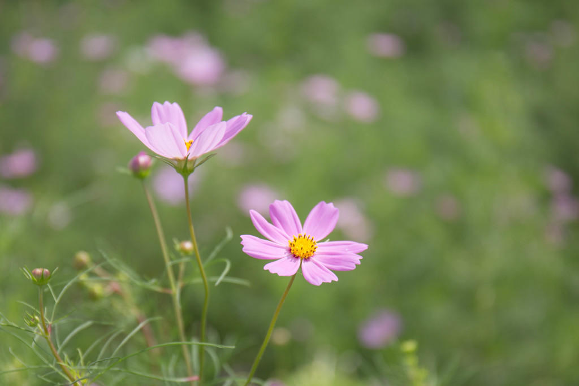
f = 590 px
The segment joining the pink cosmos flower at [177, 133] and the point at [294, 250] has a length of 8.5 cm.
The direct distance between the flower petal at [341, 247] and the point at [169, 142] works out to 10.2 cm.
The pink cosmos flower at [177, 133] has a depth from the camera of 29.5 cm.
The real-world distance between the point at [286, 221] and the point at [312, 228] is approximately 1.5 cm.
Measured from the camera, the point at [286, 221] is 31.5 cm away.
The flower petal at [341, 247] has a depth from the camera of 30.8 cm.
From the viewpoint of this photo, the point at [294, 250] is 31.1 cm away.
